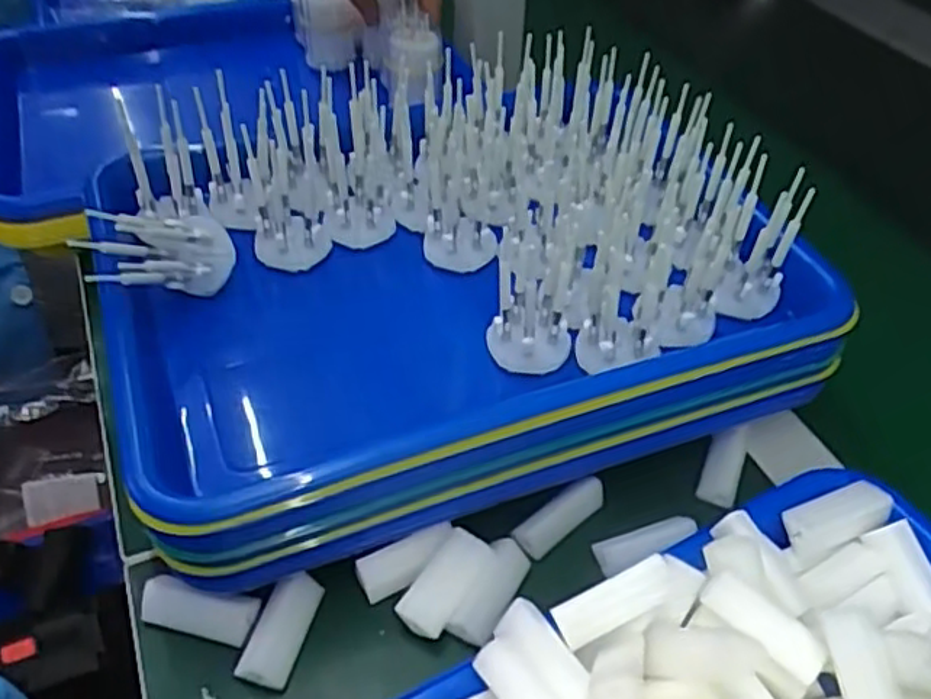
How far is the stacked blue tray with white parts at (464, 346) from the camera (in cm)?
40.7
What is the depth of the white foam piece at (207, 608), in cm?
33.8
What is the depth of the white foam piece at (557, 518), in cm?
37.5
